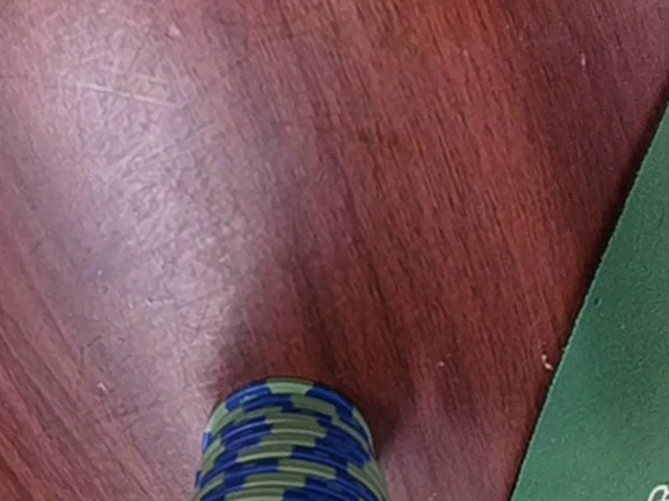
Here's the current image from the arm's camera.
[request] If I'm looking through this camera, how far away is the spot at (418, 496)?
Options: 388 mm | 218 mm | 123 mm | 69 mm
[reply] 123 mm
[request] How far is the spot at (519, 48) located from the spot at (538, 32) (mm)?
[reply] 6 mm
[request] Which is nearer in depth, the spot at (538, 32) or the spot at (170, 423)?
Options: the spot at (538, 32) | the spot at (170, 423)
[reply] the spot at (538, 32)
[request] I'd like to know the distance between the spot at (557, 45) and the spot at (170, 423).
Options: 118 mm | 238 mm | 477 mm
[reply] 118 mm
